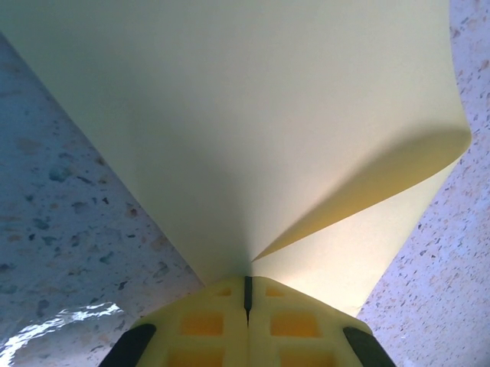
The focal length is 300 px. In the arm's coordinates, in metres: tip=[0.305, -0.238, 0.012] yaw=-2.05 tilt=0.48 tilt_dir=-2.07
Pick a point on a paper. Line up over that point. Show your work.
Paper: pixel (261, 124)
Spot straight below the gripper: (245, 287)
Offset right in the picture ≈ 0.004 m
Offset up in the picture ≈ 0.053 m
Picture right, in the arm's axes = (cos(yaw), sin(yaw)) = (cos(-2.05), sin(-2.05)) = (-0.461, -0.887)
Picture up, in the arm's axes = (-sin(yaw), cos(yaw)) = (0.887, -0.461)
Move = offset right × picture right + offset up × picture up = 0.004 × (-0.461, -0.887) + 0.053 × (0.887, -0.461) = (0.045, -0.028) m
Goal = tip + move = (0.305, -0.238) + (0.045, -0.028) = (0.350, -0.266) m
Length of the move = √(0.045² + (-0.028)²) = 0.053 m
Lined up to begin with (within 0.02 m)? 0.053 ≥ 0.02, so no
